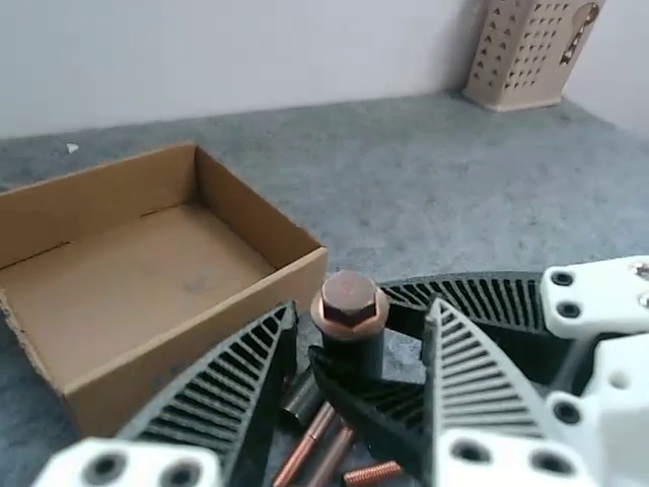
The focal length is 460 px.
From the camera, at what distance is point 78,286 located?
28.6cm

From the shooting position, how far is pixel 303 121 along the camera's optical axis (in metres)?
0.490

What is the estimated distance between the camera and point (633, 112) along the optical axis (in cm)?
84.3

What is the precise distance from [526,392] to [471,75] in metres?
0.580

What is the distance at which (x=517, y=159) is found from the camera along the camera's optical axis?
485 mm

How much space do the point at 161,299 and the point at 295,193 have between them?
5.94 inches

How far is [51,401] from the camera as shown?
0.756 ft

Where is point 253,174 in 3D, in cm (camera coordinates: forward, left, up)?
(40.4, 6.4, 6.1)

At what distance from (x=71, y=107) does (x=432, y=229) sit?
34.0 cm

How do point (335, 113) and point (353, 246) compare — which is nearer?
point (353, 246)

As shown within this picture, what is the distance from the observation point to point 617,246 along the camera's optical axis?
1.288 ft

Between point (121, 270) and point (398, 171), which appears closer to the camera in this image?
point (121, 270)

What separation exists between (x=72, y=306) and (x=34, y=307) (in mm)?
20

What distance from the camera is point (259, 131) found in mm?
462

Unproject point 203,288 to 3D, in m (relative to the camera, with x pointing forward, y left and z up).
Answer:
(0.297, 0.079, -0.029)

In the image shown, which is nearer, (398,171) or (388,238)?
(388,238)

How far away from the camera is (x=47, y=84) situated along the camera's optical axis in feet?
1.296

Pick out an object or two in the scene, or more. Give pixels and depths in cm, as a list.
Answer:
- bolt (350,300): 11.2 cm
- sleeve (352,355): 11.8 cm
